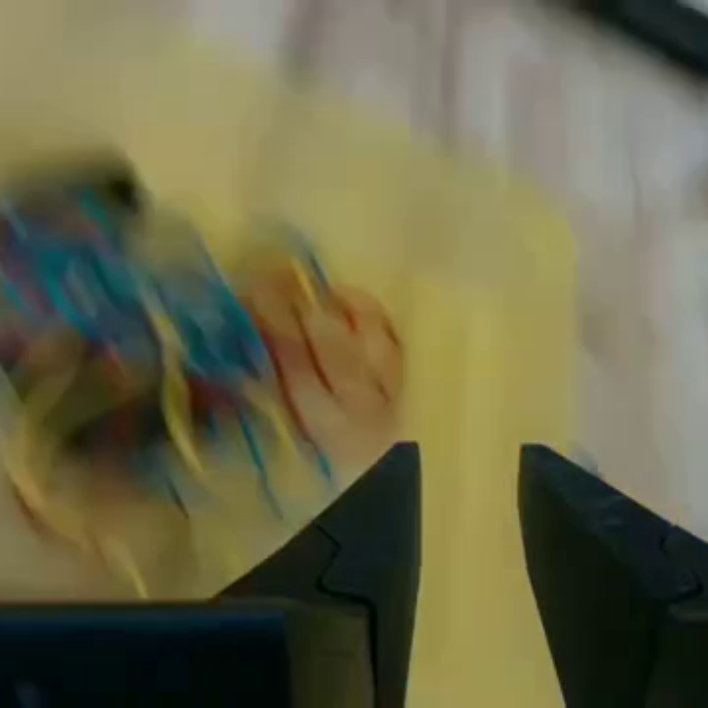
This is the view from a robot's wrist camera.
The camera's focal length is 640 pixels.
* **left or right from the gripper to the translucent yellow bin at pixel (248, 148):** left
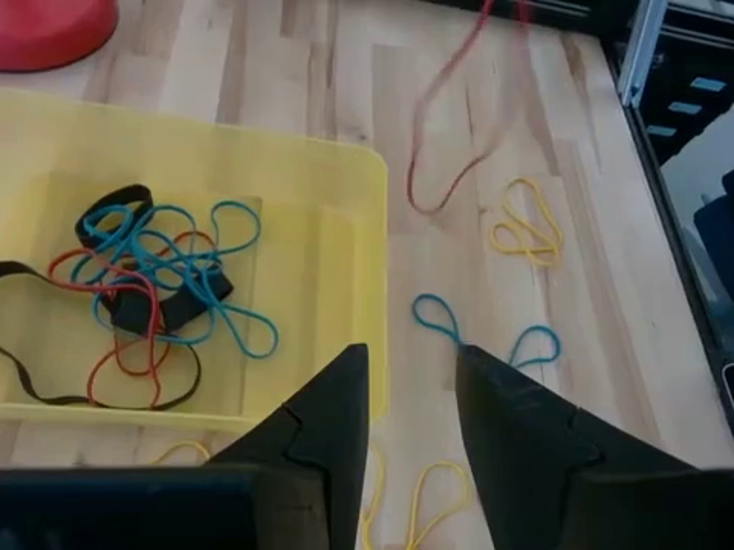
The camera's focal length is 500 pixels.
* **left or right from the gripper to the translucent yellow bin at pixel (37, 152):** left
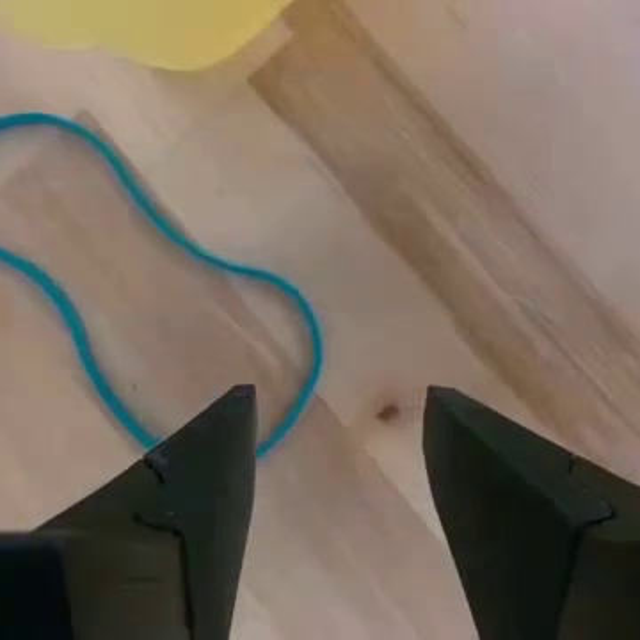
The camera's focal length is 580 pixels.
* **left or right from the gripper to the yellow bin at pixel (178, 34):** left
